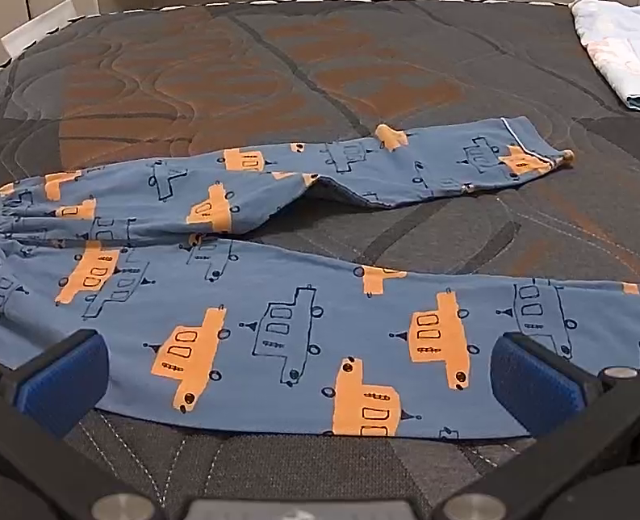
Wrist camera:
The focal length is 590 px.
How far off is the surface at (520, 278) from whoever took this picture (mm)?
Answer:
478 millimeters
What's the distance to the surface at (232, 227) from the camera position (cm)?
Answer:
55.0 centimeters
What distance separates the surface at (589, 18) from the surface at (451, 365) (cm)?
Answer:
98.8 centimeters
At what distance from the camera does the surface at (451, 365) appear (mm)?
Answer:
411 millimeters
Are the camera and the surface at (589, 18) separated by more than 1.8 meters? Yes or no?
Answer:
No
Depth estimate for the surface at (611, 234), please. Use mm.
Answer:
528 millimeters
